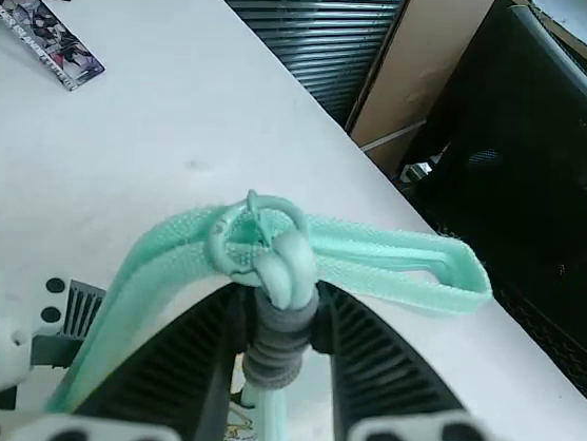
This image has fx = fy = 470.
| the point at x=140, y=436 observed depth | 7.7 centimetres |
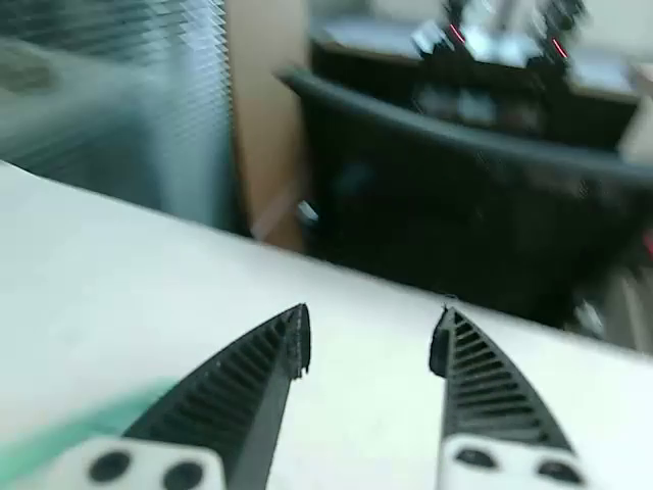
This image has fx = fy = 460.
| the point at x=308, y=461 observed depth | 35.9 centimetres |
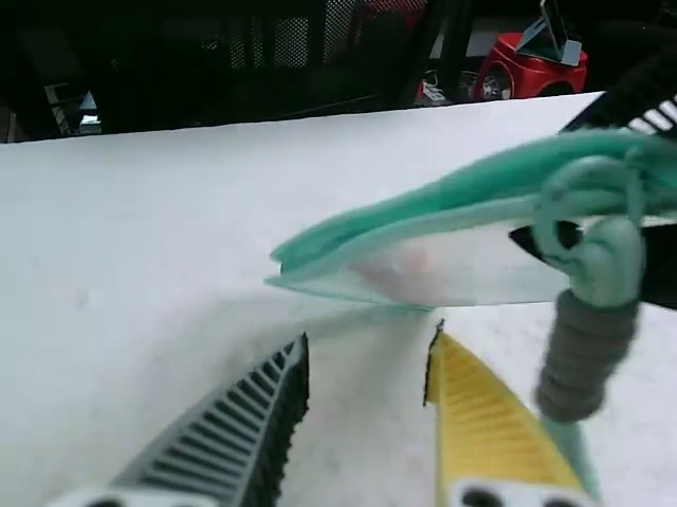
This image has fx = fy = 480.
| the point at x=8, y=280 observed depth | 30.9 centimetres |
